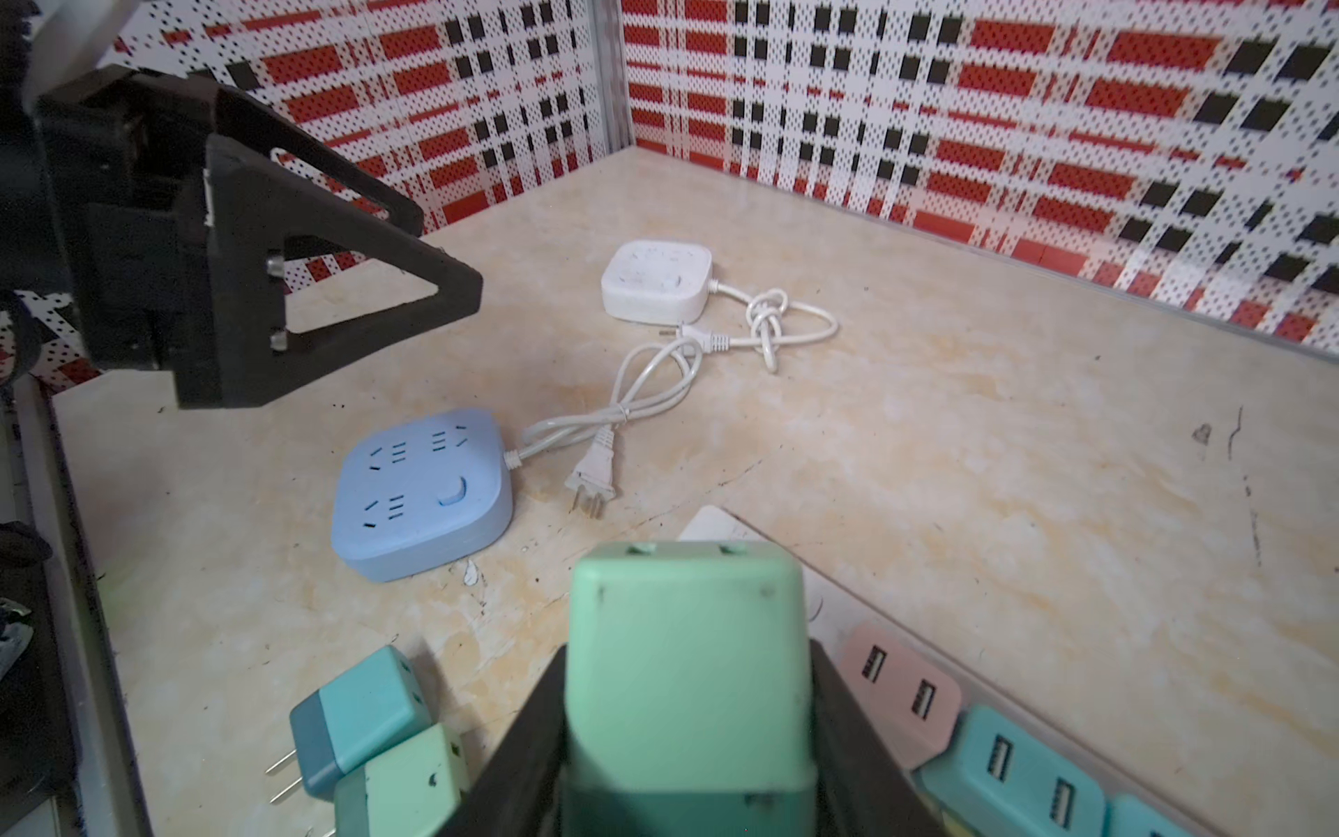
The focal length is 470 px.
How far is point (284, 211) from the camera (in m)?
0.125
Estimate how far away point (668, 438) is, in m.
0.351
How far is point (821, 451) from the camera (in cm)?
33.7
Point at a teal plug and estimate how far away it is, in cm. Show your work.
Pixel: (365, 713)
Endpoints: (311, 694), (362, 764)
Apparent size = sqrt((362 - 311)^2 + (764 - 694)^2) = 87 px
True size ≈ 4.1 cm
Distance from the camera = focal length * true size / apparent size = 470 * 4.1 / 87 = 22.1 cm
